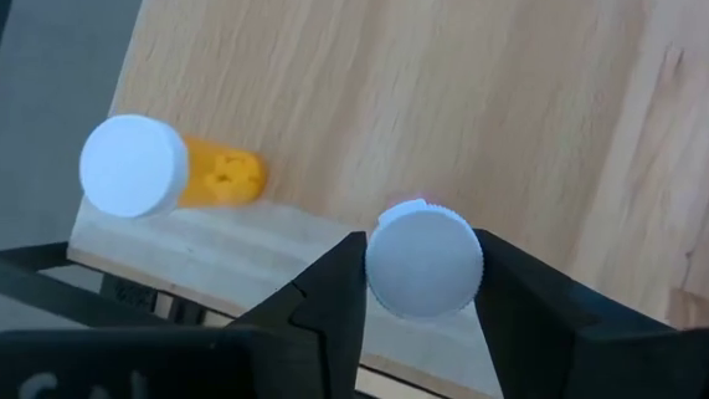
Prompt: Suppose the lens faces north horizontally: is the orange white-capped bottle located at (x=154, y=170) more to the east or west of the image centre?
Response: West.

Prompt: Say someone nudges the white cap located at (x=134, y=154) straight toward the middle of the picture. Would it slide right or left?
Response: Right.

